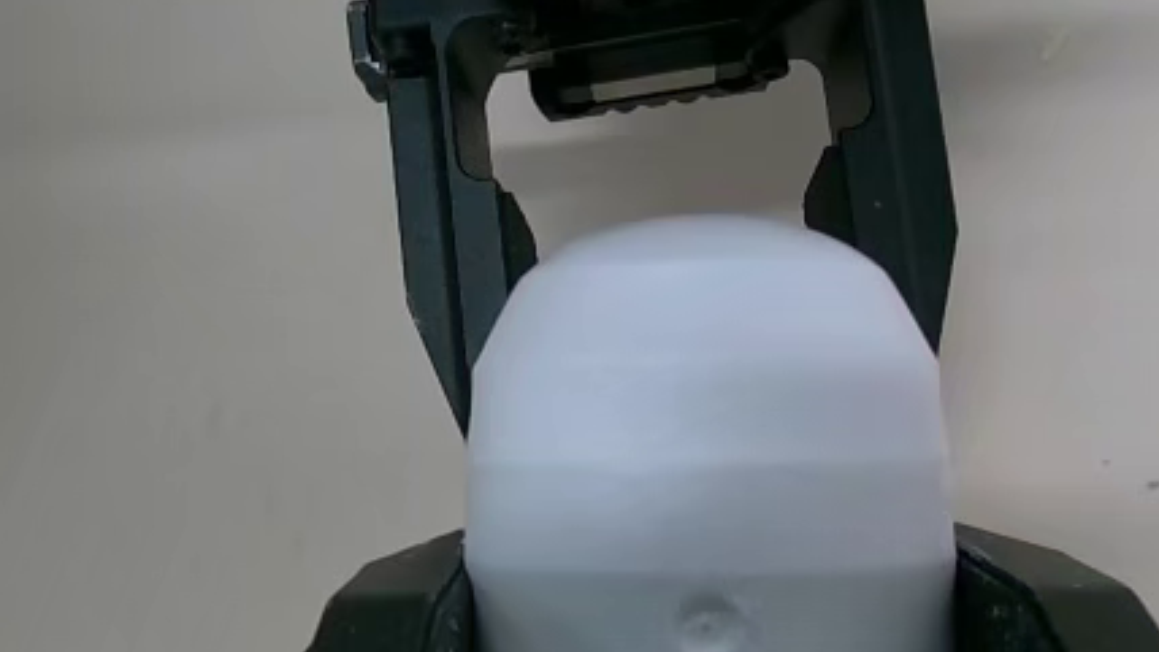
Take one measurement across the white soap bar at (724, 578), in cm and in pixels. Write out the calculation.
True span: about 3.8 cm
Edge pixels: (472, 578), (951, 578)
Apparent span = 951 - 472 = 479 px
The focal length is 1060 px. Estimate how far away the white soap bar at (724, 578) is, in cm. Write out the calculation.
Depth = focal length * true span / apparent span = 1060 * 3.8 / 479 = 8.4 cm
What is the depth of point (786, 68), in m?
0.151
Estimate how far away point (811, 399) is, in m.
0.080
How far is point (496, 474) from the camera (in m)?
0.085
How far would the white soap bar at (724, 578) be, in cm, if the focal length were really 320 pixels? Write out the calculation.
Depth = focal length * true span / apparent span = 320 * 3.8 / 479 = 2.5 cm
